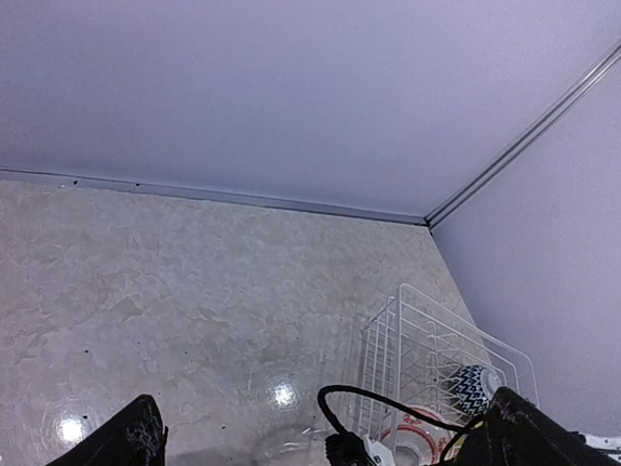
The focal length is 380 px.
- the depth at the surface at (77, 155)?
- Approximately 48.9 cm.
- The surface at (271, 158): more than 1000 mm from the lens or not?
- No.
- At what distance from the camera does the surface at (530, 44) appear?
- Approximately 57.3 cm.
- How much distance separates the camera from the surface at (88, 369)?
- Approximately 36.7 cm.
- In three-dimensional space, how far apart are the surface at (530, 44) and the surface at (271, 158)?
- Approximately 53.5 cm.
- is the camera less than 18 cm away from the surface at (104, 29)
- No.
